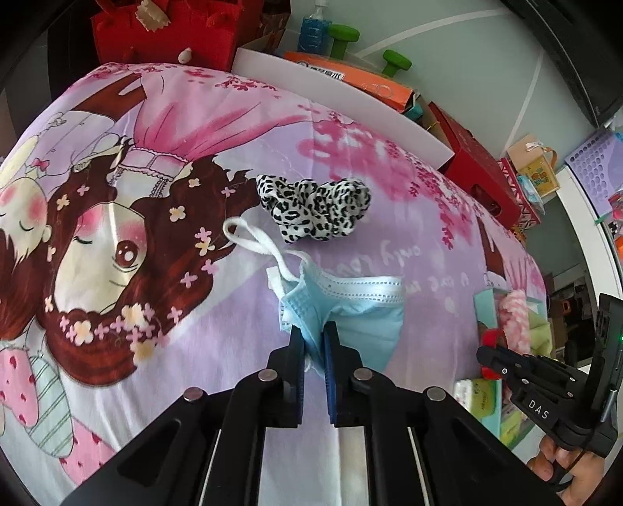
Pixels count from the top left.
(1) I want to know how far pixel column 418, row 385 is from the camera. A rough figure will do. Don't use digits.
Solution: one hundred seventy-two millimetres
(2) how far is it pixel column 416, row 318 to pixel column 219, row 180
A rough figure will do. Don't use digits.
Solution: two hundred seven millimetres
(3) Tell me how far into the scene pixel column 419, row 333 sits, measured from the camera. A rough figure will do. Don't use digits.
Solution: one hundred ninety-four millimetres
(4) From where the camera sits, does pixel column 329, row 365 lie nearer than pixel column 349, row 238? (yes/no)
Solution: yes
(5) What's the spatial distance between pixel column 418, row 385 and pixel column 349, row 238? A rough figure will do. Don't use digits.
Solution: one hundred forty-two millimetres
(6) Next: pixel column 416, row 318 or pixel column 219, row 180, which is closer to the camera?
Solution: pixel column 219, row 180
